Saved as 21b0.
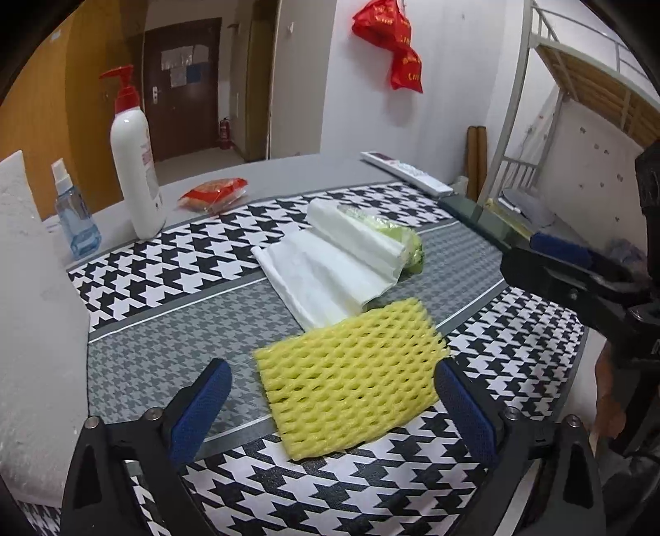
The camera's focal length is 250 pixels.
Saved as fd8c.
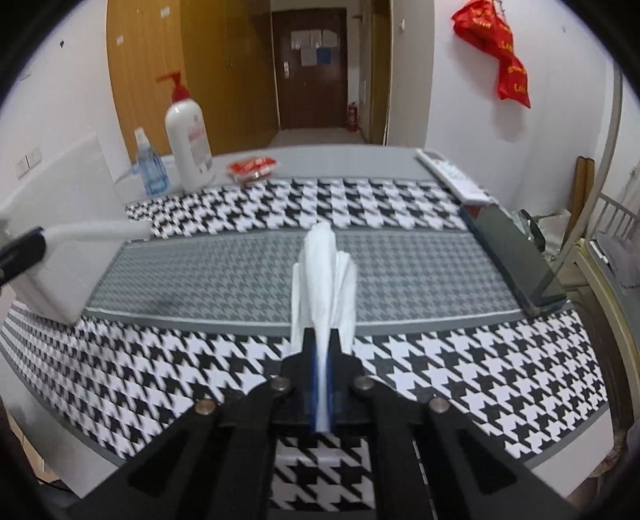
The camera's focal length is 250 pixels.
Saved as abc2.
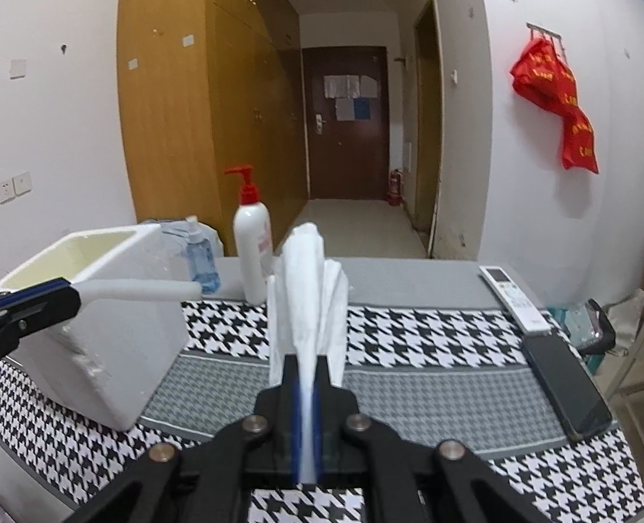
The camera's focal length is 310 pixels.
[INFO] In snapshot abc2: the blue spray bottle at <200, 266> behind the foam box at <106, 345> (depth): 25.1 centimeters
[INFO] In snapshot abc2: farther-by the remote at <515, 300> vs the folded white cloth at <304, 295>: 26.7 centimeters
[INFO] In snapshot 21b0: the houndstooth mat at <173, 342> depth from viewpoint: 15.1 centimeters
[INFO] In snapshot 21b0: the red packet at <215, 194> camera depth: 26.1 centimeters
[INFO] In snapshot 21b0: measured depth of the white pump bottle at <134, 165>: 16.9 centimeters
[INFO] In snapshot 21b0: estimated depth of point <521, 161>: 109.9 centimeters
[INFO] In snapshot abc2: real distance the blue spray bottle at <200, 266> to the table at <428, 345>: 36.1 centimeters
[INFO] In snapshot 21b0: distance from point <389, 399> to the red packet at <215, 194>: 27.5 centimeters
